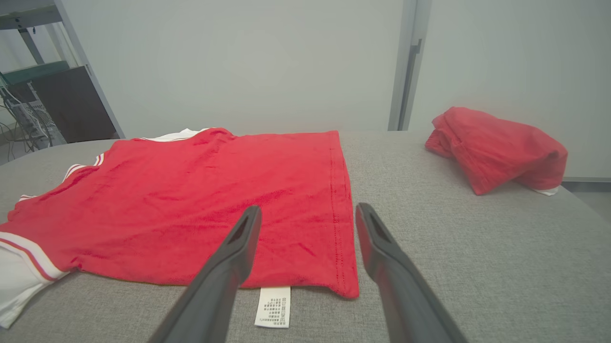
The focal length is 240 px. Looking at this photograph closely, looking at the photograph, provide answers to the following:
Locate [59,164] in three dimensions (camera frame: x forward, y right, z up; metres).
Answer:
(0.413, -0.447, 0.050)

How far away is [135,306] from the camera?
0.190 meters

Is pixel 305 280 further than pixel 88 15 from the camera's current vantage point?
No

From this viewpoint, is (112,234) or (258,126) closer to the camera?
(112,234)

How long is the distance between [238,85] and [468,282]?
756 millimetres

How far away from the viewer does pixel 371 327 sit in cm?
17.1

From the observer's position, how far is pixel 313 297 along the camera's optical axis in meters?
0.189

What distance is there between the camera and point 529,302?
0.176m

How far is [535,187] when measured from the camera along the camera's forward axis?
27.8 centimetres

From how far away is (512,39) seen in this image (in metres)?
0.586

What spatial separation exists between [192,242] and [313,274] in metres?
0.123

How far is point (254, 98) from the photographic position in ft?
2.454

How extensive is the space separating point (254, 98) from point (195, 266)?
25.78 inches

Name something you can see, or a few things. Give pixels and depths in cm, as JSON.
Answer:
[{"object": "small white label", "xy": [272, 306], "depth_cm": 18.5}]

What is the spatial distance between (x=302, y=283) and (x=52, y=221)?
29.4cm

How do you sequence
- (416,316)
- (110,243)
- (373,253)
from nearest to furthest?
(416,316) → (373,253) → (110,243)

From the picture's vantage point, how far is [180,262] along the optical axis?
0.213 metres

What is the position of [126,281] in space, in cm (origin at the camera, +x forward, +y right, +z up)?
(20.6, -15.9, -8.0)
